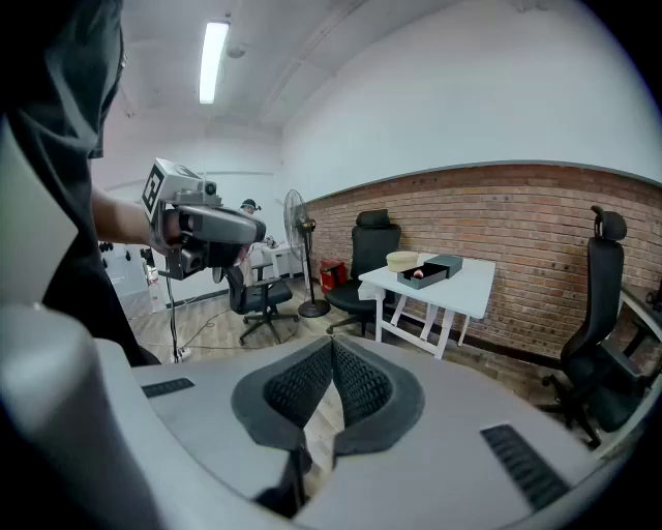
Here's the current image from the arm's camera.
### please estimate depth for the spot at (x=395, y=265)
It's roughly 86 cm from the lens.

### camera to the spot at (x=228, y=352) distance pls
Approximately 124 cm.

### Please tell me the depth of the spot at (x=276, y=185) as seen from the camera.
286 cm, roughly.

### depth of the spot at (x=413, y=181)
Roughly 123 cm from the viewpoint.

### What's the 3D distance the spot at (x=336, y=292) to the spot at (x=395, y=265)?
69 cm or so.

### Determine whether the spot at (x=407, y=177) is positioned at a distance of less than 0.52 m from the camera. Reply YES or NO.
NO.

